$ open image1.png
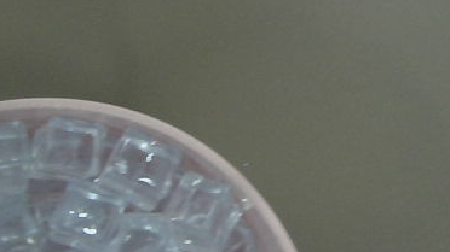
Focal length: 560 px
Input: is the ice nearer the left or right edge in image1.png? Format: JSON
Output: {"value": "left"}
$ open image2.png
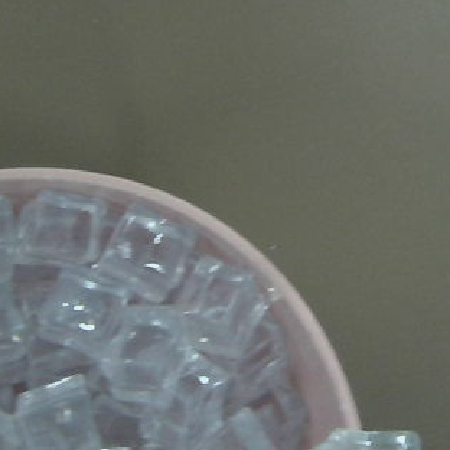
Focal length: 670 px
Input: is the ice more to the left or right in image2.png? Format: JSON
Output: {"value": "left"}
